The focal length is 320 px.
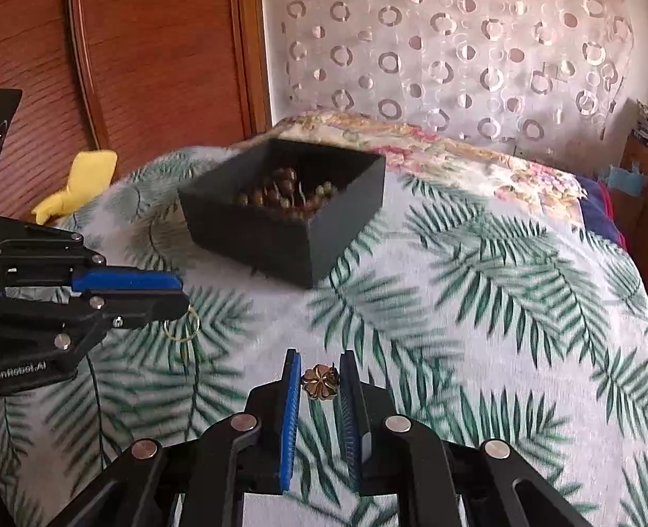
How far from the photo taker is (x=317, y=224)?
198 millimetres

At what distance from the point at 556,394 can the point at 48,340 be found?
0.851 ft

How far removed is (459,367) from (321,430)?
8.8 cm

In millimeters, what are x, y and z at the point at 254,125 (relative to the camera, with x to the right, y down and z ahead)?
(-326, -654, 1408)

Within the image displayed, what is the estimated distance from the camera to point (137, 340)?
0.19 metres

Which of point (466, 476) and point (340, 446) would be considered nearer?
point (466, 476)

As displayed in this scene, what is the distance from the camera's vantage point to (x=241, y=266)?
0.819ft

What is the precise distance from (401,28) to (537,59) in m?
0.84

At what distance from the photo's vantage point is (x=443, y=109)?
1.78 meters

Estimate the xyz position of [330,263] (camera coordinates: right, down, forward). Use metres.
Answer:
(0.005, 0.000, 0.233)

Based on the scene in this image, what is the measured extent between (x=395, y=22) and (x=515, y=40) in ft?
2.38

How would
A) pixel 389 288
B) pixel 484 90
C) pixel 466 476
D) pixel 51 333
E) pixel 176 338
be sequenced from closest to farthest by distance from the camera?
1. pixel 466 476
2. pixel 51 333
3. pixel 176 338
4. pixel 389 288
5. pixel 484 90

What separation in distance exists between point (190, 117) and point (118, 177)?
37.1cm

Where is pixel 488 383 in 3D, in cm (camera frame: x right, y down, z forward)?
(9.7, 6.9, 16.2)

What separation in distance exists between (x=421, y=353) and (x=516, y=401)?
6.7 centimetres

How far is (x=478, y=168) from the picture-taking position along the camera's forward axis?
1.07 m

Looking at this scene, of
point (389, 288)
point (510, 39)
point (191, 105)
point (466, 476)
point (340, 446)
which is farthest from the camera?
point (510, 39)

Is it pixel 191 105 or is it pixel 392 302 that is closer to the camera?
pixel 392 302

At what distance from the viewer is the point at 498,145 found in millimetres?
1738

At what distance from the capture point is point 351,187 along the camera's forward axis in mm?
223

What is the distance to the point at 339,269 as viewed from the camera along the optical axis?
9.50 inches

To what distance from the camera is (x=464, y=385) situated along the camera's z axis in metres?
0.16
